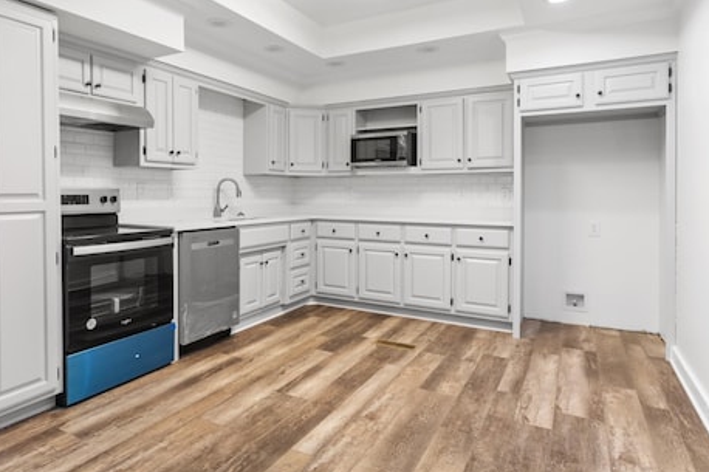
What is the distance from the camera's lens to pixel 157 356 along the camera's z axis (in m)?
3.20

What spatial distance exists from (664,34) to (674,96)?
441mm

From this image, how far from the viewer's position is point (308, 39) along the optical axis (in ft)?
13.9

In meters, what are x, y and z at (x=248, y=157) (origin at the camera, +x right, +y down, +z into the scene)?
(-1.14, -0.85, 5.03)

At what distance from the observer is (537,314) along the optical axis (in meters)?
4.80

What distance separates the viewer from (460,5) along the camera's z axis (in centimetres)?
394

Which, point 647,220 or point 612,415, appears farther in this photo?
point 647,220

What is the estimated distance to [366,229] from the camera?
15.9ft

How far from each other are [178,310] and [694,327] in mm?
3282

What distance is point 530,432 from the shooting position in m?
2.62

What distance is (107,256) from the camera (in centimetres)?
279

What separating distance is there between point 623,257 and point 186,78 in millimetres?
4022

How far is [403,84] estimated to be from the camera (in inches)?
193

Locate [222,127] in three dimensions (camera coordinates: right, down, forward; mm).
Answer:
(-1350, -1103, 4731)

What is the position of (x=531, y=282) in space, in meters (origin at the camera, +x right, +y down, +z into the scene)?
(1.64, 0.42, 4.78)

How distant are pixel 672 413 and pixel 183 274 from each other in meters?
3.09

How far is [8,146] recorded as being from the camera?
2.24 m

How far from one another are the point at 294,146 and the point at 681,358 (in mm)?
3737

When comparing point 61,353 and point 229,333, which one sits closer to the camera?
point 61,353

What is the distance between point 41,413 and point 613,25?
4.57 m

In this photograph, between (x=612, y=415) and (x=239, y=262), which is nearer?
(x=612, y=415)

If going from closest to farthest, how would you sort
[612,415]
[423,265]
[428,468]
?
1. [428,468]
2. [612,415]
3. [423,265]

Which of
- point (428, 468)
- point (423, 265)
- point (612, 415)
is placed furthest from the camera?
point (423, 265)
